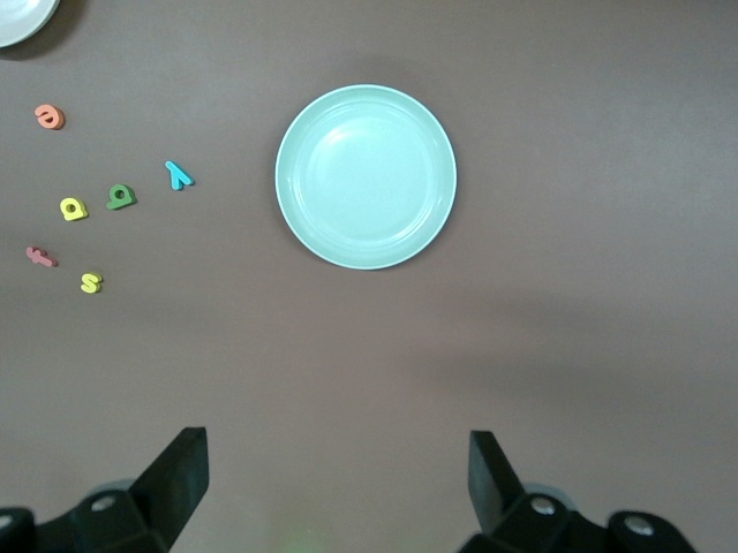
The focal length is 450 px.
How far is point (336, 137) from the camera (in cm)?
49.8
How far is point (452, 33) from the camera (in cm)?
47.6
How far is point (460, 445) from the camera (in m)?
0.589
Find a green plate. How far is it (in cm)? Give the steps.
Position in the image: (367, 175)
Opposite edges: (324, 94), (406, 259)
Span in pixels = √((406 - 324)² + (259 - 94)²) = 184 px
Real span ≈ 20.1 cm
Distance = focal length × real span / span in pixels = 450 × 20.1 / 184 = 49.2 cm
